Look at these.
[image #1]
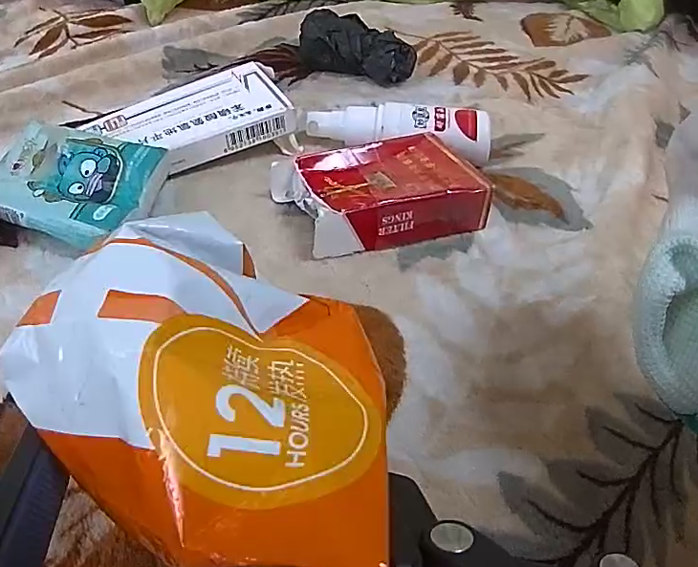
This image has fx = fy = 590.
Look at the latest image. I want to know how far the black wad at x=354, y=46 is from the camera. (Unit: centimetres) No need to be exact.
around 38 centimeters
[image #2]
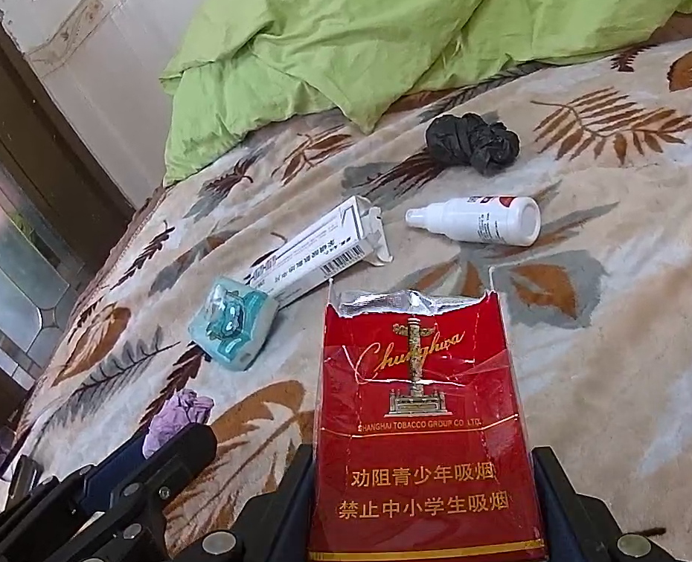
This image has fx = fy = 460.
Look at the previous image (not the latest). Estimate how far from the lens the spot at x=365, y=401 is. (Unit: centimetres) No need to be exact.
around 9 centimeters
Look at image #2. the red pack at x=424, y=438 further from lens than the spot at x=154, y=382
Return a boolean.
false
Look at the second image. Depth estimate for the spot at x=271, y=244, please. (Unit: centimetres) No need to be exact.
around 43 centimeters
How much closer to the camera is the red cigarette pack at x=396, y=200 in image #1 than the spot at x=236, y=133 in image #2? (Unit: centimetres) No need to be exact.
42 centimeters
